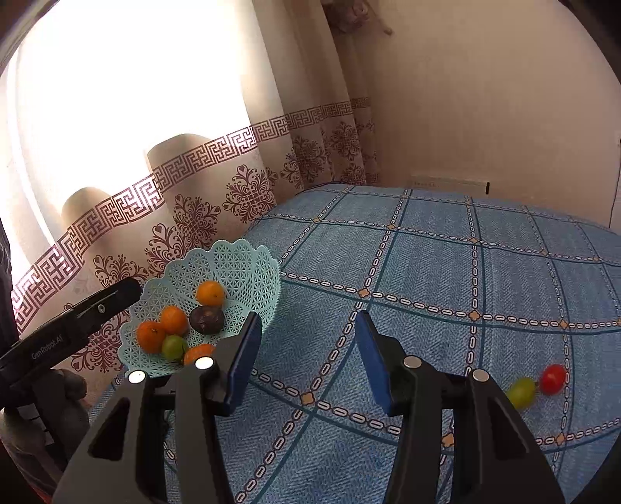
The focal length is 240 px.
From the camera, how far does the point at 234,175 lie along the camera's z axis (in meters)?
0.44

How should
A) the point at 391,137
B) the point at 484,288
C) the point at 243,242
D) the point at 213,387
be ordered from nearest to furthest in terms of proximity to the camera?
the point at 213,387, the point at 484,288, the point at 243,242, the point at 391,137

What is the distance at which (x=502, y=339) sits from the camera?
167 mm

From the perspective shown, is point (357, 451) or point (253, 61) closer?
point (357, 451)

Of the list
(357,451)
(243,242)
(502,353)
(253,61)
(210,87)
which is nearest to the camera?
(357,451)

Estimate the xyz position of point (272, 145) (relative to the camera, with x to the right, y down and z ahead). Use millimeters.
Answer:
(-85, -264, 527)

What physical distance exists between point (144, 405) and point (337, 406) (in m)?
0.16

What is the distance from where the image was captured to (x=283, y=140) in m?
0.53

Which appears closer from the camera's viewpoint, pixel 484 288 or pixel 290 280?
pixel 484 288

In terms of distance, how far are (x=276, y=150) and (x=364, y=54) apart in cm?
80.8

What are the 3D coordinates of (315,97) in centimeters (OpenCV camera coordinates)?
(2.2, -46.3, 59.1)

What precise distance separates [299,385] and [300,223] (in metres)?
0.28

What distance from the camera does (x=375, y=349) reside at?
8.7 cm

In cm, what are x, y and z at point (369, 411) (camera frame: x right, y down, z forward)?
(5.0, 12.6, 15.9)

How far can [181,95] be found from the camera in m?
0.33

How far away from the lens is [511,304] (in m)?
0.19

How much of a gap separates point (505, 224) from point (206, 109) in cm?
57.4

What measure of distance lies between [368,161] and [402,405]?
3.895 ft

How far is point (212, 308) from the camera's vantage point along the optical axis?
0.856 ft

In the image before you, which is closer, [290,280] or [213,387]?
[213,387]

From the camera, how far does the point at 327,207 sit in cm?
43.4

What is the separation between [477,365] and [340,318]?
0.15 metres

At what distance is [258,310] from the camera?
26.6 cm
